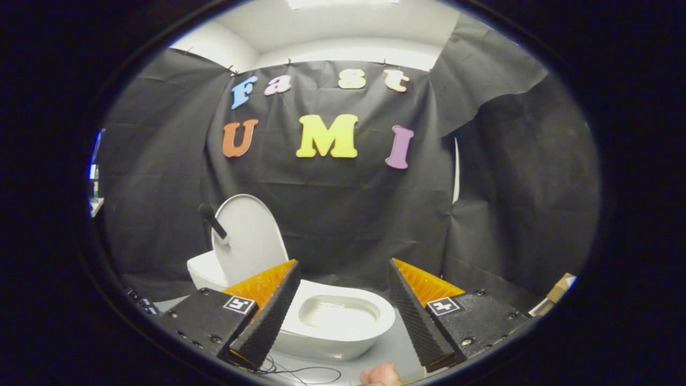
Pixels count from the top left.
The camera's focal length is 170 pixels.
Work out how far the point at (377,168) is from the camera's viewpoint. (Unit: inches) 42.0 inches
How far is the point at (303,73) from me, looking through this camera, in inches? 42.7 inches
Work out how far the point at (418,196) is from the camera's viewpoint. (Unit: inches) 40.5 inches
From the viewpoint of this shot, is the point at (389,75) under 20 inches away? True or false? false
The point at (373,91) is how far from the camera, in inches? 41.5 inches
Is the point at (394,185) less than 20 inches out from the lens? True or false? false
